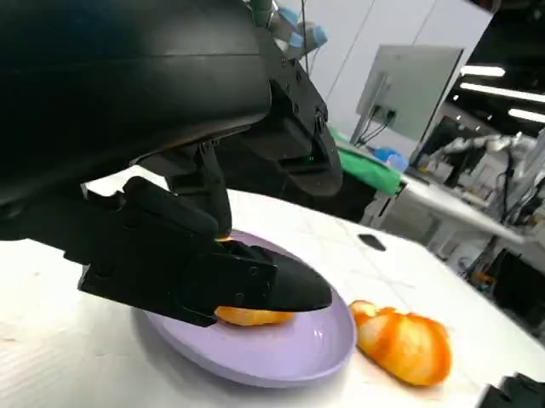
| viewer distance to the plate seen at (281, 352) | 0.27 metres. |
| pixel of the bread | (247, 317) |
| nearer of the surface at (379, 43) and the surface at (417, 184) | The surface at (417, 184). |
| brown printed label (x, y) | Not in frame. |
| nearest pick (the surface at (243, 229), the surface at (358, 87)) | The surface at (243, 229). |
